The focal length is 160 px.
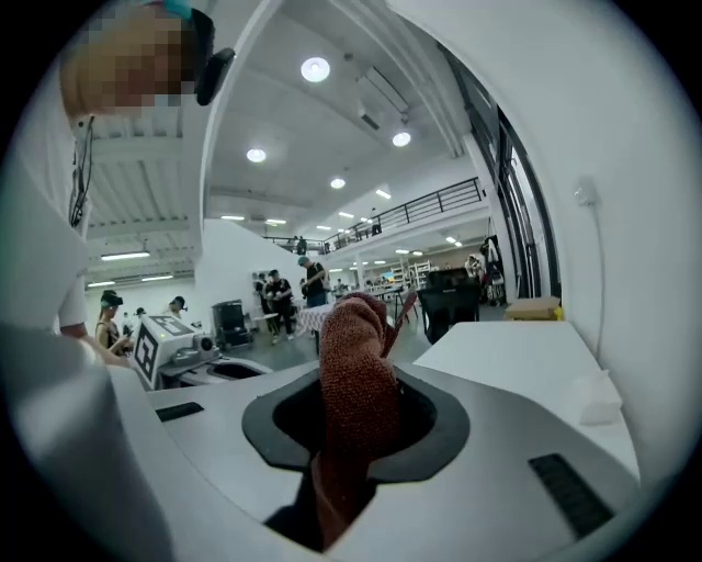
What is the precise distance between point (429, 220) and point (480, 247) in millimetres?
1875

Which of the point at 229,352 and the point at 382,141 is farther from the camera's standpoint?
the point at 382,141

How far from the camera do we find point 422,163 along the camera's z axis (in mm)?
4662

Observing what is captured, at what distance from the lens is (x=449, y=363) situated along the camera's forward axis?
19.07 inches

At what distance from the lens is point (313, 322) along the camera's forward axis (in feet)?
7.05

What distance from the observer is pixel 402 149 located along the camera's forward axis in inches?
181.68

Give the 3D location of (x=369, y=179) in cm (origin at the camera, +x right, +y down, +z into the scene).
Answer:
(41.4, -372.2, 560.6)

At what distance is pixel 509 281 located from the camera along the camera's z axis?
3.10m

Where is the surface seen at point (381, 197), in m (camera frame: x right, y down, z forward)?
(0.890, -3.166, 5.935)

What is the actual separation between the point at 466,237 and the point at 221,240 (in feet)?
25.50

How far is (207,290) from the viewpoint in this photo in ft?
11.18

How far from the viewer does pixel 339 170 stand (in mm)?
5350

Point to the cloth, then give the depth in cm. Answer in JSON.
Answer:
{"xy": [355, 385], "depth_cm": 6.4}

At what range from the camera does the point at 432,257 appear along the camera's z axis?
5683 millimetres

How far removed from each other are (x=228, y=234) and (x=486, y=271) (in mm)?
7280

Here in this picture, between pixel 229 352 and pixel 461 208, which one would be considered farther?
pixel 461 208

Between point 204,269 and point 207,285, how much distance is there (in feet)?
1.59

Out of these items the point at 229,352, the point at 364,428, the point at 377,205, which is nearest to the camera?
the point at 364,428
